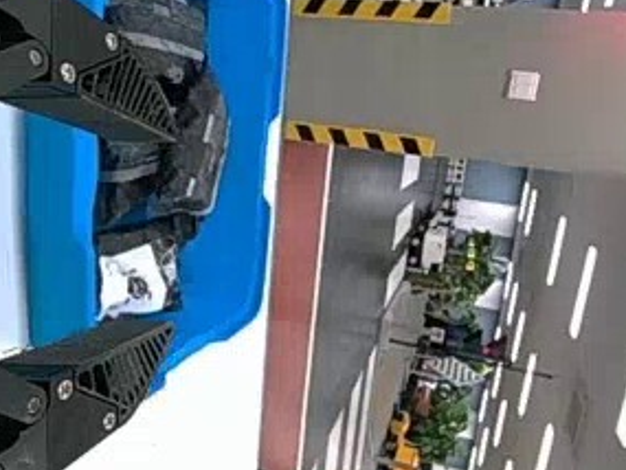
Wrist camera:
Input: i need the depth for the point at 605,16
Tell me briefly.
Output: It's about 1.97 meters away.
Input: Depth-wise, the point at 370,40 or the point at 220,297: which comes first? Tell me briefly.
Output: I'd say the point at 220,297.
Input: Give the depth of the point at 565,455 relative to the camera. Tell me briefly.
Output: It's 5.73 meters away.
Input: How far does the camera sit from the point at 486,99? Tell me briefly.
Output: The point at 486,99 sits about 2.19 meters away.
Input: is the point at 541,146 more distant from the lens than the point at 418,376
Yes or no?
Output: No.
Input: distance from the point at 418,376 to the point at 541,146? Tell me briefly.
Output: The distance is about 9.87 meters.
Input: Not the pixel distance, the real one: how far is the point at 486,99 from the point at 370,40? Tell me briefly.
Output: Straight line: 0.64 meters.
